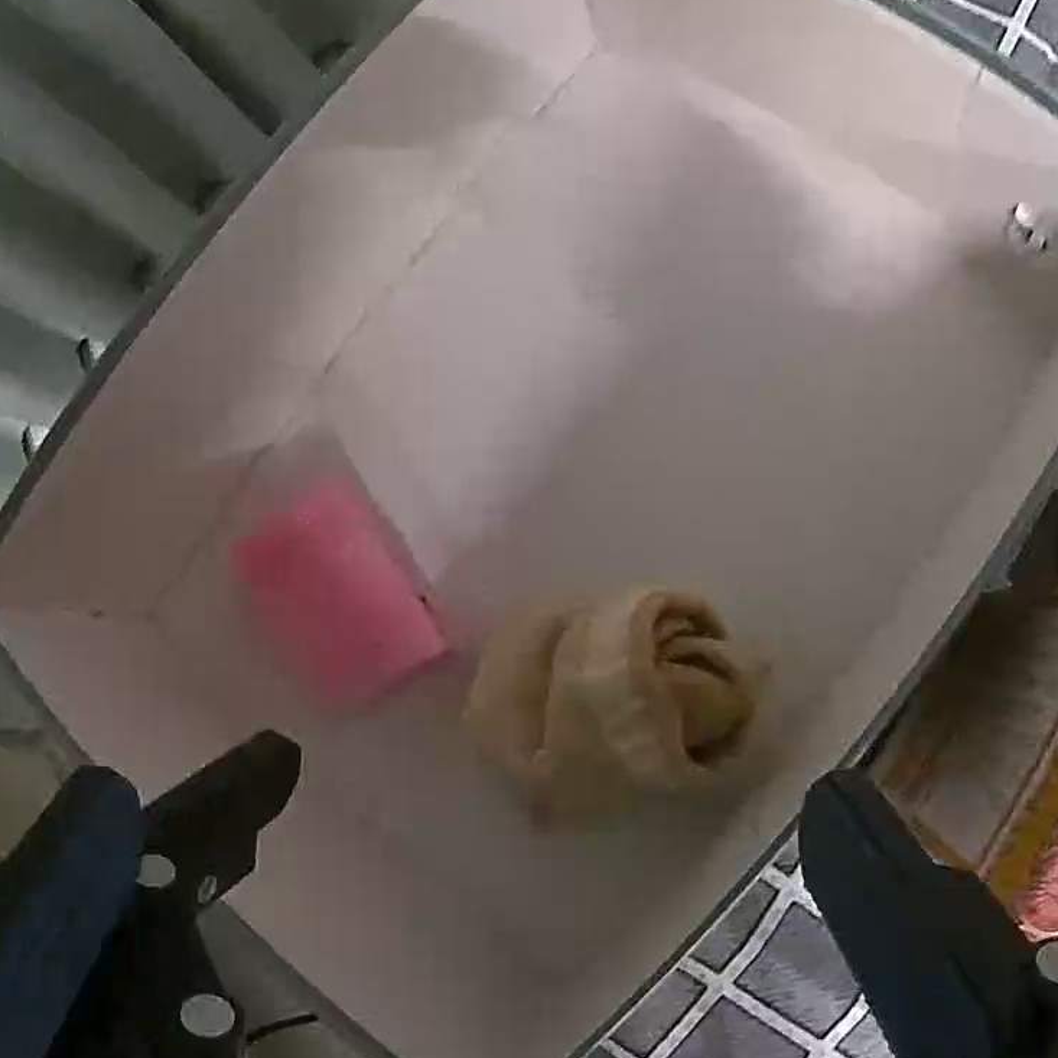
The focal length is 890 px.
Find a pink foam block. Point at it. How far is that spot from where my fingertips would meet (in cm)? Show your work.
Where the fingertips would meet: pixel (475, 773), depth ≈ 12.9 cm
Pink foam block: pixel (326, 580), depth ≈ 27.4 cm
Ahead = object depth − fingertip depth = 27.4 − 12.9 = 14.5 cm
Right of the fingertips ≈ -4.5 cm
Down from the fingertips ≈ -2.0 cm
Straight-line distance = √(ahead² + right² + down²) = √(14.5² + (-4.5)² + (-2.0)²) = 15.3 cm
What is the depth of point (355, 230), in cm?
26.7
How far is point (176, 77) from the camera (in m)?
0.749
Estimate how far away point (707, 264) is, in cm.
27.5
